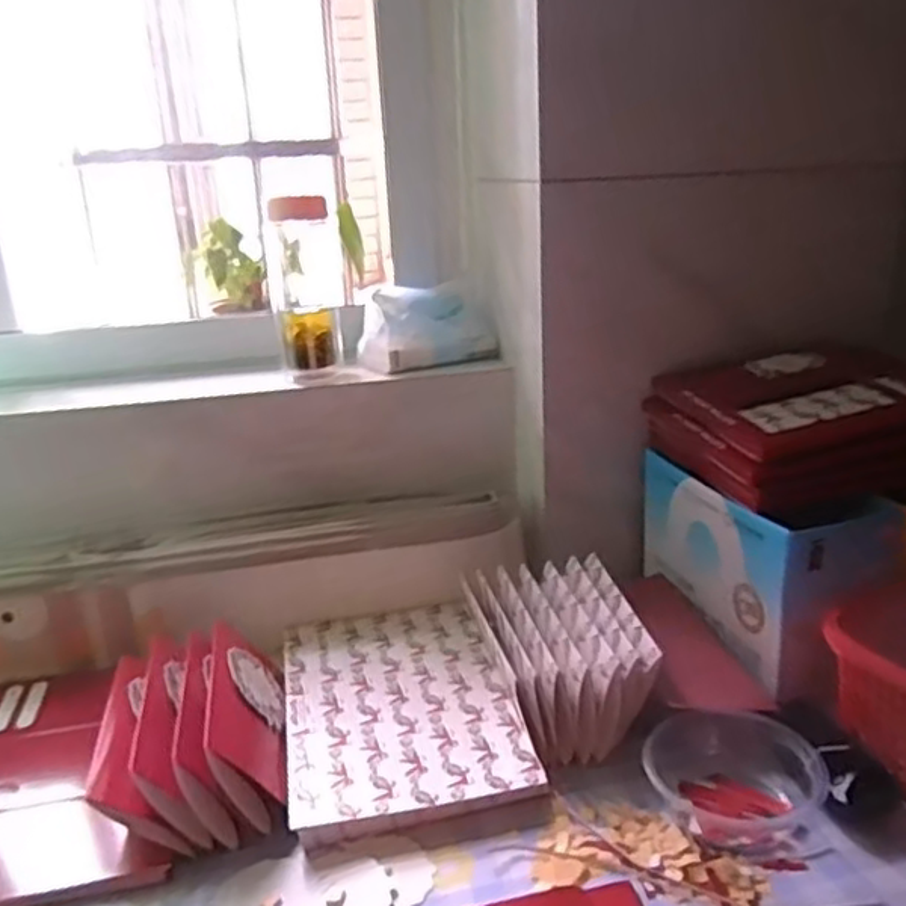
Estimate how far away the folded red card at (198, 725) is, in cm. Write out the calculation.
Edge pixels: (190, 635), (190, 855)
True size ≈ 16.1 cm
Size in the image = 855 - 635 = 220 px
Focal length ≈ 860 px
Distance = focal length · true size / size in the image = 860 · 16.1 / 220 = 62.9 cm
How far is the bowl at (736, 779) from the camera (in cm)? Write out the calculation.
Edge pixels: (646, 776), (829, 776)
True size ≈ 12.5 cm
Size in the image = 829 - 646 = 183 px
Distance = focal length · true size / size in the image = 860 · 12.5 / 183 = 58.7 cm
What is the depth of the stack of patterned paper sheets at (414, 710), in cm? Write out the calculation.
Edge pixels: (288, 824), (544, 768)
True size ≈ 21.4 cm
Size in the image = √((544 - 288)² + (824 - 768)²) = 262 px
Distance = focal length · true size / size in the image = 860 · 21.4 / 262 = 70.2 cm
